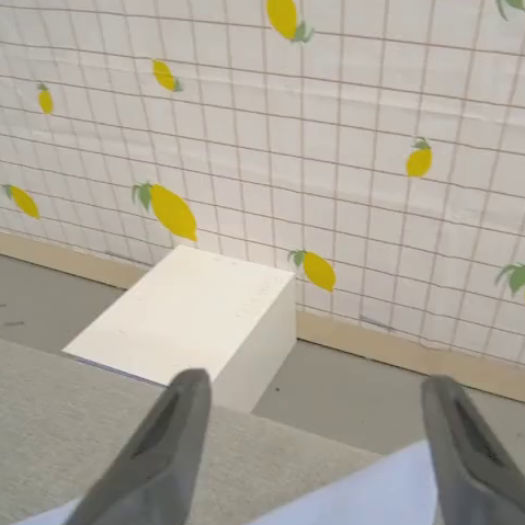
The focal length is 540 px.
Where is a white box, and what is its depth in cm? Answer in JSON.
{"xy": [205, 315], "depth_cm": 78.9}
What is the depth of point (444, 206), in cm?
69.3
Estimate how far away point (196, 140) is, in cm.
78.2
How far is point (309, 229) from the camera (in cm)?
79.9
